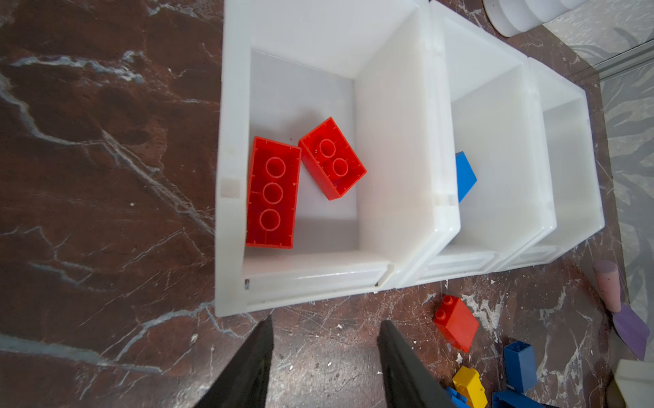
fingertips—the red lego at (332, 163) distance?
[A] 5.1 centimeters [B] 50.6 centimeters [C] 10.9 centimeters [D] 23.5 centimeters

C

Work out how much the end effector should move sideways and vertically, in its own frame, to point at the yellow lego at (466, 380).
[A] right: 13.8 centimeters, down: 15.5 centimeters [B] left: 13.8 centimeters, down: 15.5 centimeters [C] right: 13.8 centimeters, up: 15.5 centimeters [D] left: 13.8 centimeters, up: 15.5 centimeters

A

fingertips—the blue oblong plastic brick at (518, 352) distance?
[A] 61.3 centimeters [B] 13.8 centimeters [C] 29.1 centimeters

C

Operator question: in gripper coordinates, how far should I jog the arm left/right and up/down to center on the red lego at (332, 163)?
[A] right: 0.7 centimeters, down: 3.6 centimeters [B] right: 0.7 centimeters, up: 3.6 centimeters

B

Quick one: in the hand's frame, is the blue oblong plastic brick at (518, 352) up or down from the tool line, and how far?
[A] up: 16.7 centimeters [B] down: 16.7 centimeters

B

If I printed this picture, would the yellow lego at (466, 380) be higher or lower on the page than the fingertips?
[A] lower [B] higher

A

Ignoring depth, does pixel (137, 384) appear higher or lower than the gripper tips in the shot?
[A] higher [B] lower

B

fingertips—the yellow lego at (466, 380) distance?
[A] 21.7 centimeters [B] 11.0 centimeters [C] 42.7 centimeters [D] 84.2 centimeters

A

